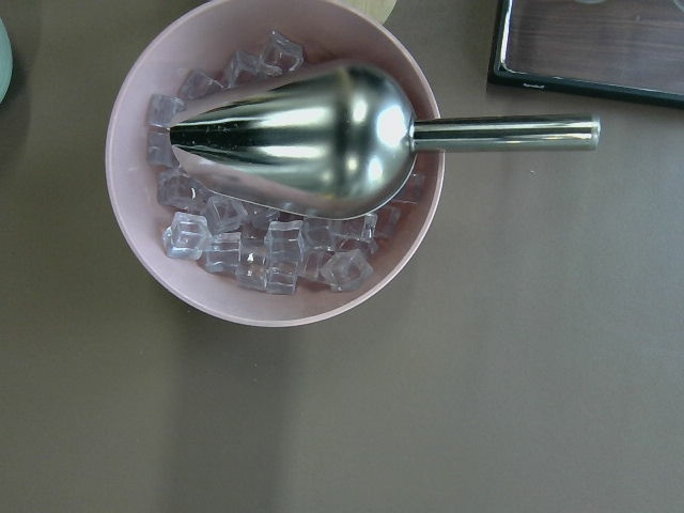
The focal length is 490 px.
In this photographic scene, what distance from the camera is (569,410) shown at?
377mm

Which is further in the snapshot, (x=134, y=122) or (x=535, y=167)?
(x=535, y=167)

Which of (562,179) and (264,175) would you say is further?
(562,179)

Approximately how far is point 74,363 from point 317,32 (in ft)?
1.01

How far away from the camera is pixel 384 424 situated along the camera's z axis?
0.38 m

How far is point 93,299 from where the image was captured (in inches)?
15.25

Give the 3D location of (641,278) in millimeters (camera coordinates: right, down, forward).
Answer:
(229, 18, 378)

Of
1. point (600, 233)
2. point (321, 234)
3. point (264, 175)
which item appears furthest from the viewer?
point (600, 233)

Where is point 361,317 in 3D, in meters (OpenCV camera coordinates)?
(0.014, 0.049, 0.383)

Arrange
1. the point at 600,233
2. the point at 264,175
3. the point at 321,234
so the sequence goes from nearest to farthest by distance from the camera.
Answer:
the point at 264,175 < the point at 321,234 < the point at 600,233

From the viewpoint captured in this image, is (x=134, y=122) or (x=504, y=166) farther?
(x=504, y=166)

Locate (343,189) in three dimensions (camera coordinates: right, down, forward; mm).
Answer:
(0, -37, 282)

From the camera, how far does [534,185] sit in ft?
1.25

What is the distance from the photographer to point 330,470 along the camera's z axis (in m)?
0.38

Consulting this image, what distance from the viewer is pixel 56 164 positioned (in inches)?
15.34

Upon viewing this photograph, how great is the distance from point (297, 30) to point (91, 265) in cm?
23.8

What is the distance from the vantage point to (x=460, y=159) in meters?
0.38

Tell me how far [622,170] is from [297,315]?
276mm

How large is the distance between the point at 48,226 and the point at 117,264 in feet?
0.21

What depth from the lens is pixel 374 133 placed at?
0.27 metres

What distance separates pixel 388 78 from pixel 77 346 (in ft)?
1.02

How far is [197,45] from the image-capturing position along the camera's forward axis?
0.31m

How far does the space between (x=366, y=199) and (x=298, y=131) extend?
0.176 ft
